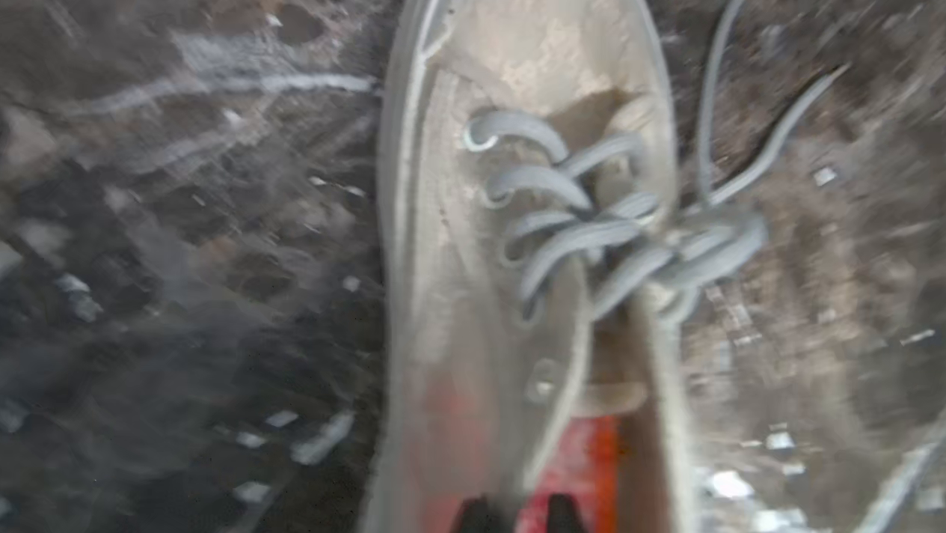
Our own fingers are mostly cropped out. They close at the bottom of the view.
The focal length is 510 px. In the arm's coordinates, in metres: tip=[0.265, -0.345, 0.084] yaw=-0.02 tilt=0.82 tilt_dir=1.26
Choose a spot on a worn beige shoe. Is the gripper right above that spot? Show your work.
Worn beige shoe: at (544, 29)
Spot straight below the gripper: (510, 517)
Offset right in the image ≈ 0.019 m
Offset up in the image ≈ 0.123 m
Image right, in the arm's axes = (cos(yaw), sin(yaw)) = (cos(-0.02), sin(-0.02)) = (1.000, -0.020)
Image up, in the arm's axes = (-sin(yaw), cos(yaw)) = (0.020, 1.000)
Move = offset right · image right + offset up · image up = 0.019 · (1.000, -0.020) + 0.123 · (0.020, 1.000) = (0.021, 0.123) m
New position = tip + move = (0.265, -0.345) + (0.021, 0.123) = (0.286, -0.222) m
Distance to move = √(0.021² + 0.123²) = 0.125 m
Lined up (within 0.02 m)? 0.125 ≥ 0.02, so no
